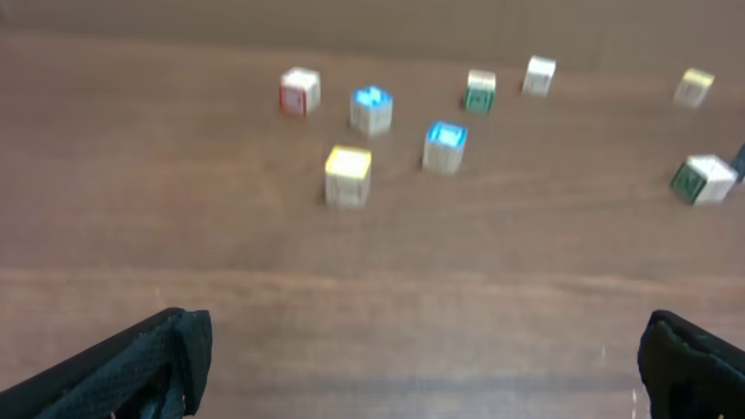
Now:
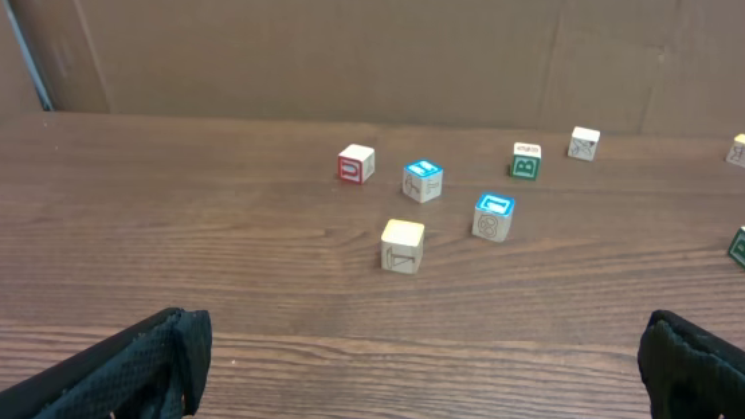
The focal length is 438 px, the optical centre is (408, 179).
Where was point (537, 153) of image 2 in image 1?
[492, 84]
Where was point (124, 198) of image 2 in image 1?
[28, 128]
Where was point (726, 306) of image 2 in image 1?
[667, 235]
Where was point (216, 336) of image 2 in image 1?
[142, 277]
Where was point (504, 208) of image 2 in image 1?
[455, 140]
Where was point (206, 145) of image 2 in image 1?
[128, 72]
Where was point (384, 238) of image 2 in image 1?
[328, 170]
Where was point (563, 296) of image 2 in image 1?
[512, 227]
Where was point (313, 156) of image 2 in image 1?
[252, 85]
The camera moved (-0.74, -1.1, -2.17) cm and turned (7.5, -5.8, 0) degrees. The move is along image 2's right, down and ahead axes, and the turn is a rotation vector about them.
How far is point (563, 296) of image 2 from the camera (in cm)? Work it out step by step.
Same point in image 1: (512, 227)
Lens distortion: small
Without the rotation = (512, 227) rotated by (-7.5, 5.8, 0) degrees = (563, 289)
Shift in y = 289 - 296 = -7 px, too small to triangulate
Depth ≈ 33.8 cm
